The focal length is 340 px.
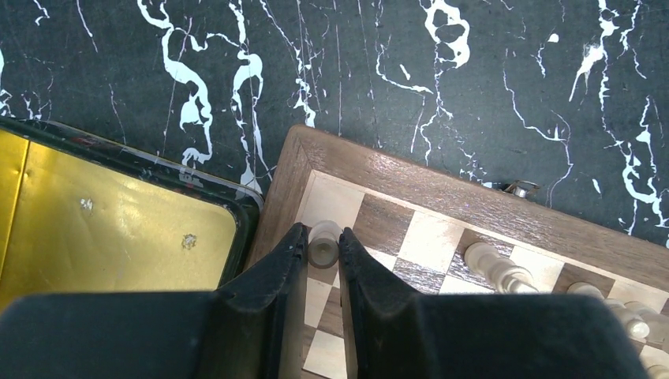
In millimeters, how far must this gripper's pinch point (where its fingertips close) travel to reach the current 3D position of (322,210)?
52

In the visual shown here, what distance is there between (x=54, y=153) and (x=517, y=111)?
30.8cm

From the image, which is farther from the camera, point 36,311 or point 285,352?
point 285,352

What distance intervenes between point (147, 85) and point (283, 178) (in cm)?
11.6

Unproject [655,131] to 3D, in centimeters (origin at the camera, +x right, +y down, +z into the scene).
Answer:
(20.0, -3.7, 20.6)

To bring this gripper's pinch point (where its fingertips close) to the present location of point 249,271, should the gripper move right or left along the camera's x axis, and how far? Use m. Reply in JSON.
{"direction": "left", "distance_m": 0.019}

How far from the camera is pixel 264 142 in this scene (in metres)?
0.22

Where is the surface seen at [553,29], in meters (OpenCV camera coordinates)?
(0.136, -0.099, 0.203)

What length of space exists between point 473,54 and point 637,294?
16.8 cm

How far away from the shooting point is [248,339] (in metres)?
0.05

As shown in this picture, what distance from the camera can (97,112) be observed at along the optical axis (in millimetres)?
230

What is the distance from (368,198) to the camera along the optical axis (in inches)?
7.81

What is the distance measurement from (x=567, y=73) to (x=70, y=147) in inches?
11.46

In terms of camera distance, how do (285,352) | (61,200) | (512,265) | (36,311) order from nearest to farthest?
(36,311)
(285,352)
(512,265)
(61,200)

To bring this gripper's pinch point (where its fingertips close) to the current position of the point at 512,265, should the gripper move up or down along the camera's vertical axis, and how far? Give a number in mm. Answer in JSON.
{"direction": "down", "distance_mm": 19}

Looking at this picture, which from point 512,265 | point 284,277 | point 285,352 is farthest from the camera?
point 512,265

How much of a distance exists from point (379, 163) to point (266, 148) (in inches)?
3.01

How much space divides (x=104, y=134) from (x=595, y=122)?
1.047 feet

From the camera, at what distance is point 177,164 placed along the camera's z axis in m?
0.23

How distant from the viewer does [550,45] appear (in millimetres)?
205

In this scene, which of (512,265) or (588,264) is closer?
(512,265)

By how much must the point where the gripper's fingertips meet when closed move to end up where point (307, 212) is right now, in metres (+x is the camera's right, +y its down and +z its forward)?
(-0.010, -0.006, 0.052)

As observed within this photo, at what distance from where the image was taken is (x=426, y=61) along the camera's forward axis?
211 mm

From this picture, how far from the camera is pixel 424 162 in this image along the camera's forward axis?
0.715ft

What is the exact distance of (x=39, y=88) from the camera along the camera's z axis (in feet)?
0.76

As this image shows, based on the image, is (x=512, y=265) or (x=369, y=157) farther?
(x=369, y=157)

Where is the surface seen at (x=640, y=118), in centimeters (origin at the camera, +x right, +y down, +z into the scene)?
(19.0, -4.6, 20.6)
